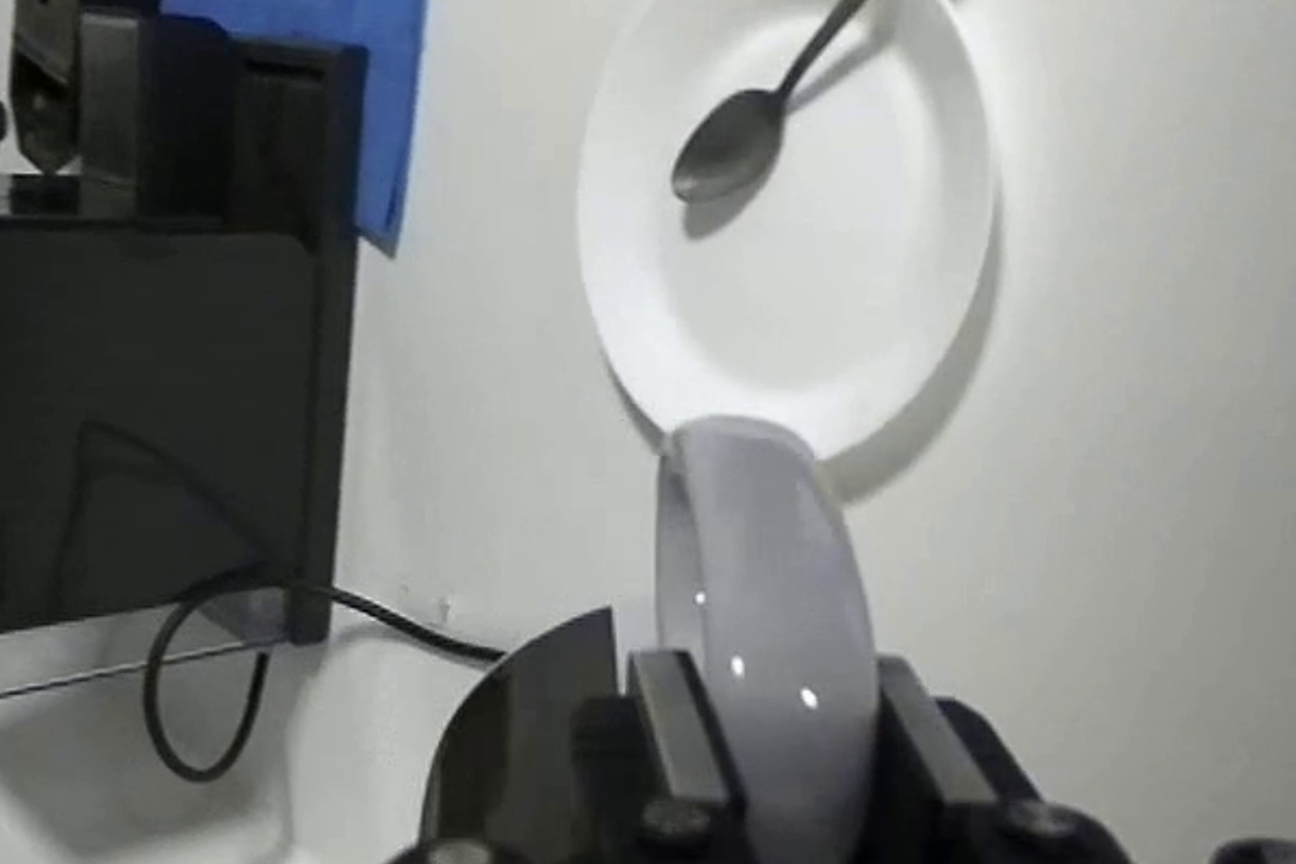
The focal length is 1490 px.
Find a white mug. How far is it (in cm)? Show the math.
Position in the image: (756, 563)
Edges: (697, 669), (872, 634)
Span in the image = √((872 − 697)² + (669 − 634)²) = 178 px
Physical span ≈ 1.9 cm
Distance = focal length × physical span / span in the image = 1490 × 1.9 / 178 = 15.9 cm
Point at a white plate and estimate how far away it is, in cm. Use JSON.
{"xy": [776, 298], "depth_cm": 53.8}
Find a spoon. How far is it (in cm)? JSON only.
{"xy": [728, 157], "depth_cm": 53.3}
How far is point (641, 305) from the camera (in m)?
0.583
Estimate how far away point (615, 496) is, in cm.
62.0
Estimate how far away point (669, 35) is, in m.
0.547
